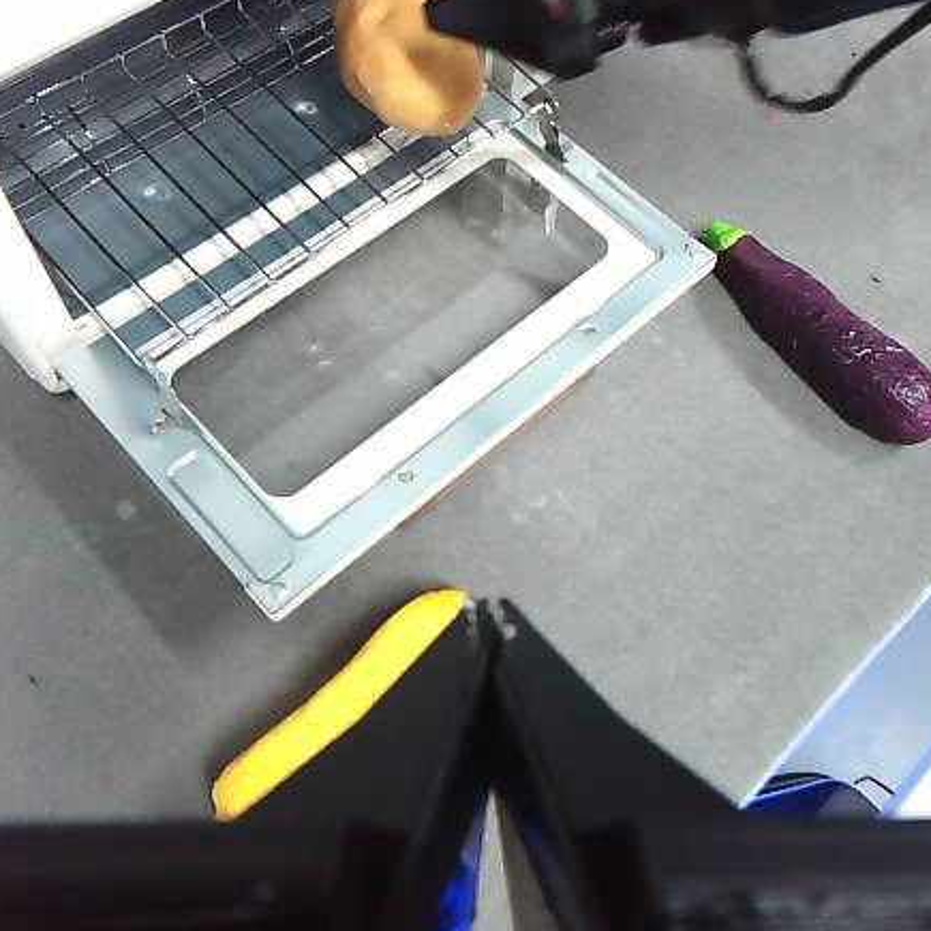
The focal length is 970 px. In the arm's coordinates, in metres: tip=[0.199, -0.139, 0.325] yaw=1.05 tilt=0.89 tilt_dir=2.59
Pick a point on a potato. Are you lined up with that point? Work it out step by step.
Potato: at (407, 43)
Spot straight below the gripper: (461, 906)
Error right in the image ≈ -0.030 m
Error up in the image ≈ 0.339 m
Image right, in the arm's axes = (cos(yaw), sin(yaw)) = (cos(1.05), sin(1.05)) = (0.498, 0.867)
Image up, in the arm's axes = (-sin(yaw), cos(yaw)) = (-0.867, 0.498)
Move = error right × image right + error up × image up = -0.030 × (0.498, 0.867) + 0.339 × (-0.867, 0.498) = (-0.309, 0.143) m
Target = tip + move = (0.199, -0.139) + (-0.309, 0.143) = (-0.110, 0.004) m
Distance to move = √((-0.309)² + 0.143²) = 0.340 m
Lined up (within 0.02 m)? 0.340 ≥ 0.02, so no
